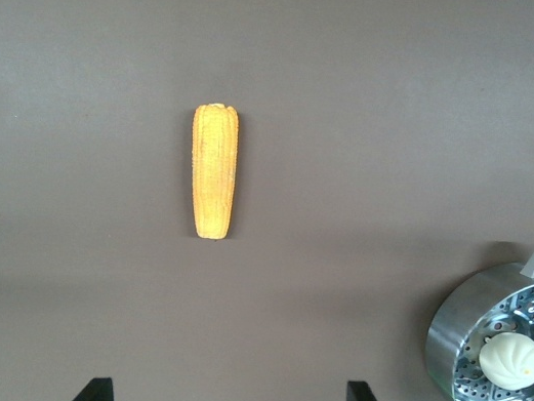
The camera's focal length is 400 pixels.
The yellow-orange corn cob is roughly 4.8 cm across.
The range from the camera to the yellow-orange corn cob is 43.2 cm.
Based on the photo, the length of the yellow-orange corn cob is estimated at 15.2 cm.
